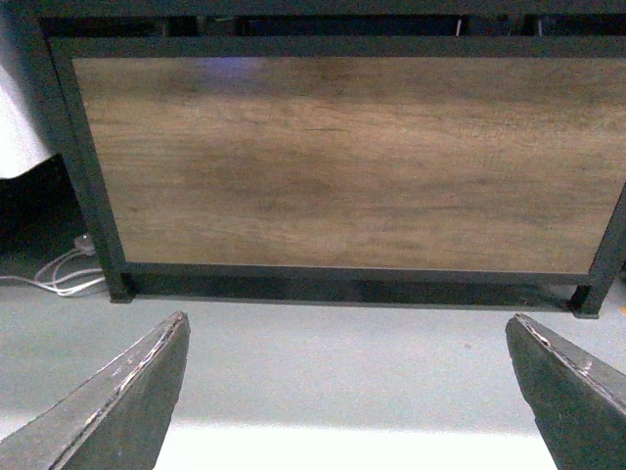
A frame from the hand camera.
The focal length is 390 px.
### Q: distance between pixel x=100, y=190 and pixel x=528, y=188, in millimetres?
approx 790 mm

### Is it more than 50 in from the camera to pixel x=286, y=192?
No.

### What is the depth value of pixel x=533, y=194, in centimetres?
It's about 69.6 cm away.

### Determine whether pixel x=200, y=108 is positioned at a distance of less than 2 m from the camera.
Yes.

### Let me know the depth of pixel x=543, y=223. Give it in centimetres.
72.6 cm from the camera.

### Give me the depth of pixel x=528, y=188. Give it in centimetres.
Close to 69.1 cm.

